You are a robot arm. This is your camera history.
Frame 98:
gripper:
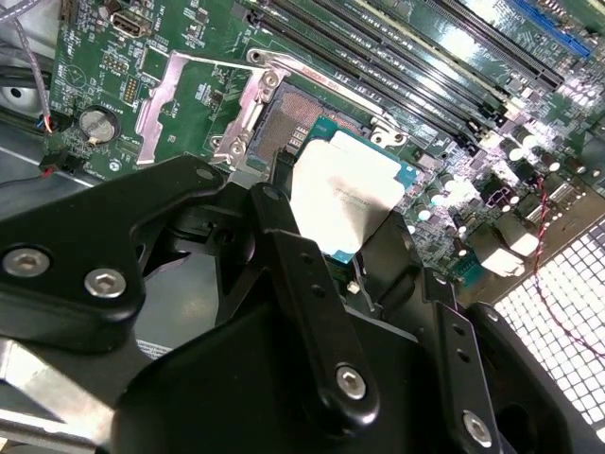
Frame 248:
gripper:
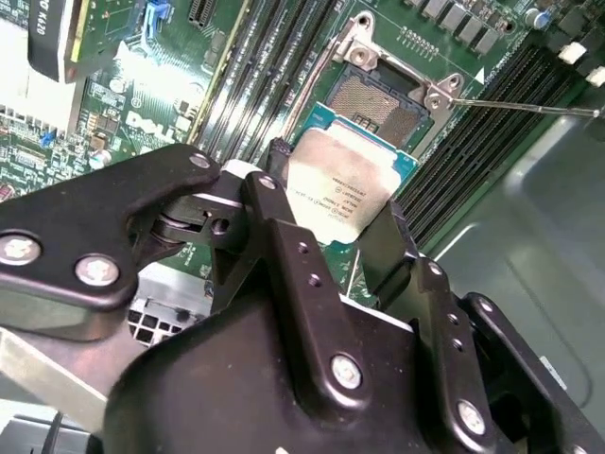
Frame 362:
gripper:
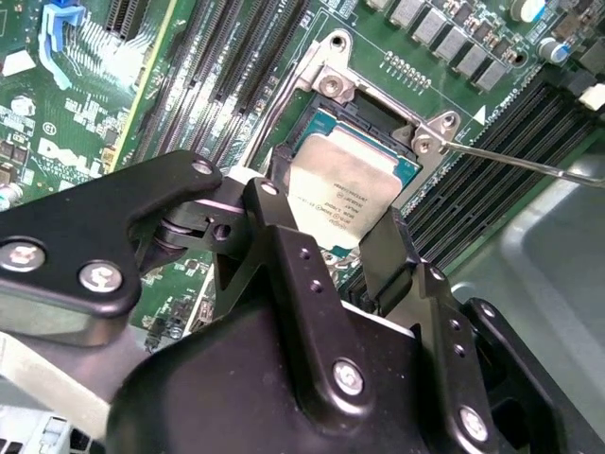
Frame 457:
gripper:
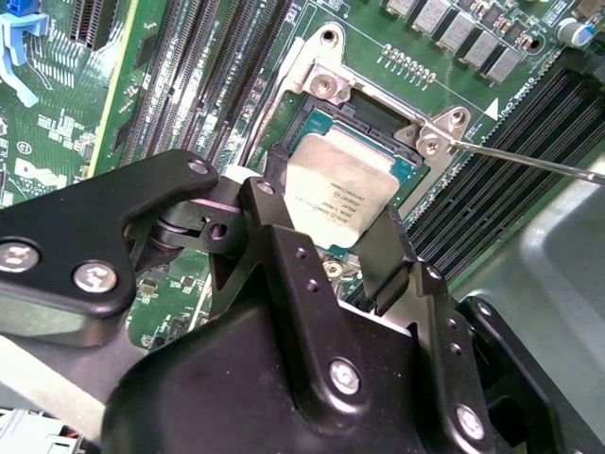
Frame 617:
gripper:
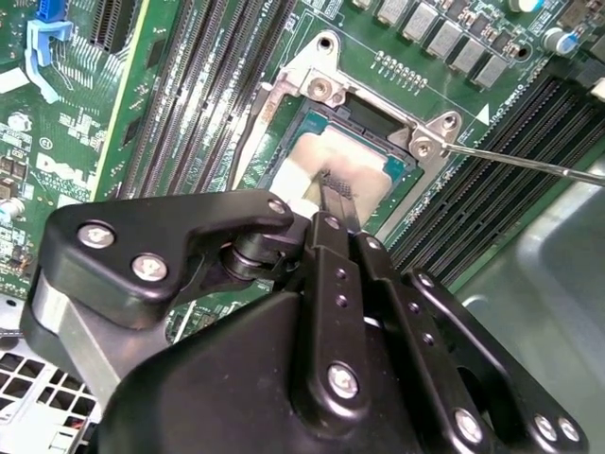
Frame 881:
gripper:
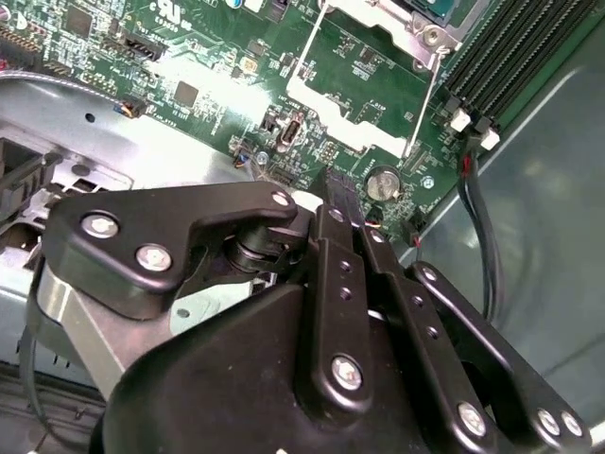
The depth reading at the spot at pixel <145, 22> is 18 cm.
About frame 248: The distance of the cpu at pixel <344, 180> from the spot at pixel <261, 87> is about 8 cm.
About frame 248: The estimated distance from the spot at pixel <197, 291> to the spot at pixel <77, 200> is 23 cm.
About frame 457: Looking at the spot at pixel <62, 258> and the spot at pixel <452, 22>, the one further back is the spot at pixel <452, 22>.
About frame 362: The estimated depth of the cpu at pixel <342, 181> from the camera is 15 cm.
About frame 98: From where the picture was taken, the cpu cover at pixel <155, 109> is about 16 cm away.
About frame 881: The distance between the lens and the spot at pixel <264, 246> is 11 cm.
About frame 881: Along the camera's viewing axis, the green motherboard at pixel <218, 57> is 19 cm out.
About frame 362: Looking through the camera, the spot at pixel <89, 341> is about 6 cm away.
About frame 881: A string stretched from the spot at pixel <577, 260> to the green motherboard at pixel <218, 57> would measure 18 cm.
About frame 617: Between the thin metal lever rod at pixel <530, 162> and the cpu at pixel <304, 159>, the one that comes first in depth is the thin metal lever rod.
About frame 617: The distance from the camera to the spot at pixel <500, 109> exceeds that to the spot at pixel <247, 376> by 8 cm.
